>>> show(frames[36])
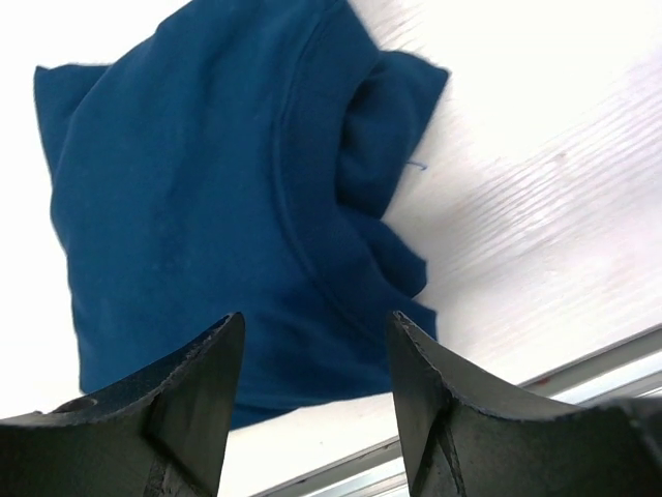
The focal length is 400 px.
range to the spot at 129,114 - 171 millimetres
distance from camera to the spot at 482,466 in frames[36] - 58 millimetres
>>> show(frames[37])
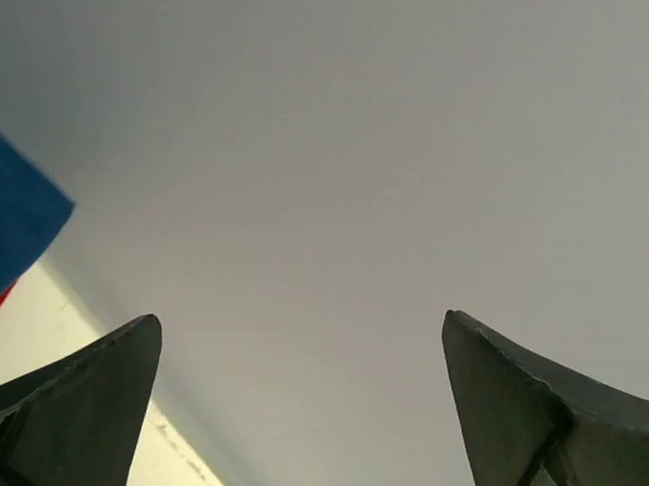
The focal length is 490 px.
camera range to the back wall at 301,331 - 474 millimetres
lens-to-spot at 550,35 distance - 313 millimetres
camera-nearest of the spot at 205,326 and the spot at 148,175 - the spot at 148,175
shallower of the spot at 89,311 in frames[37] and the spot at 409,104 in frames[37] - the spot at 409,104 in frames[37]
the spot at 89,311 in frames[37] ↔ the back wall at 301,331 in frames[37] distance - 207 millimetres
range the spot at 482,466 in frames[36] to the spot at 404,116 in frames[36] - 139 millimetres
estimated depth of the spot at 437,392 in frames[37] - 504 millimetres
